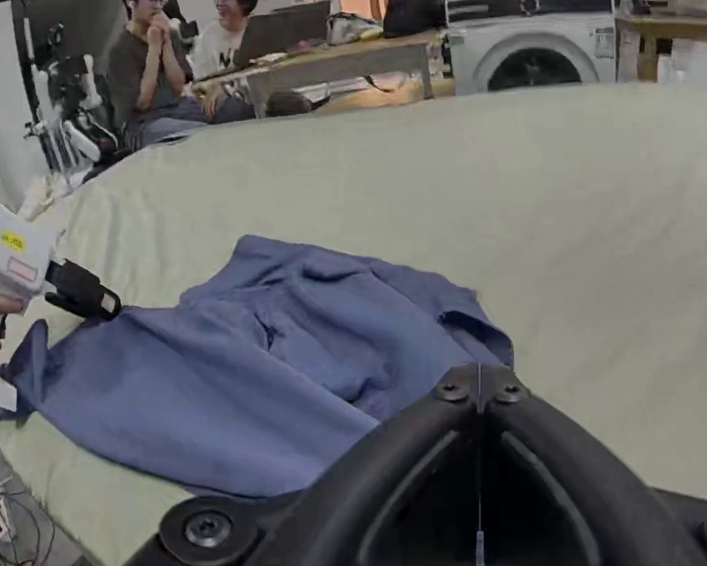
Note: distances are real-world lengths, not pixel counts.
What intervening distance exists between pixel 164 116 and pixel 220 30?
52.1 centimetres

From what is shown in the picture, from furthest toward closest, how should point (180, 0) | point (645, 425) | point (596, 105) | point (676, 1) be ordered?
point (180, 0)
point (676, 1)
point (596, 105)
point (645, 425)

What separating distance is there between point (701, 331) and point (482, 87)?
1.245 metres

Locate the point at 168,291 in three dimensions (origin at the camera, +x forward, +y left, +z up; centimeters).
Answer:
(46.8, 23.0, -2.0)

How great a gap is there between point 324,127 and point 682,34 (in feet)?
3.896

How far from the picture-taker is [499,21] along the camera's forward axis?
101.5 cm

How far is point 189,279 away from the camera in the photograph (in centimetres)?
47.9

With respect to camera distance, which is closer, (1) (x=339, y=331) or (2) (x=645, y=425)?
(2) (x=645, y=425)

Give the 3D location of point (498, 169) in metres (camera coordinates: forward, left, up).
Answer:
(0.506, -0.200, 0.157)

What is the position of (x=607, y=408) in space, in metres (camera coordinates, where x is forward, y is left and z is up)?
(0.207, -0.151, -0.088)

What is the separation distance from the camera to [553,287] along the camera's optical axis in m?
0.302

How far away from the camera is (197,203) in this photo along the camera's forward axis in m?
0.693

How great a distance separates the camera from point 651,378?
207 millimetres

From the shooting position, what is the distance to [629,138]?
48.5 centimetres

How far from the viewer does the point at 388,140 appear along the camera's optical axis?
2.435 feet

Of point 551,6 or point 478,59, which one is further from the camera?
point 478,59

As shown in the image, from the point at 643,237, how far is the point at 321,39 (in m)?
1.608

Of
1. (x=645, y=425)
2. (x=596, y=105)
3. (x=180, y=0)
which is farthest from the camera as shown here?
(x=180, y=0)

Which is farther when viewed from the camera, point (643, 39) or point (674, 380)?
point (643, 39)

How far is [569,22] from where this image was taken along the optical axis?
36.14 inches

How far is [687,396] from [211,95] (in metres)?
1.886

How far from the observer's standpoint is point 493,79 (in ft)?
3.836

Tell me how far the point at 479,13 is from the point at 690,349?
1260mm
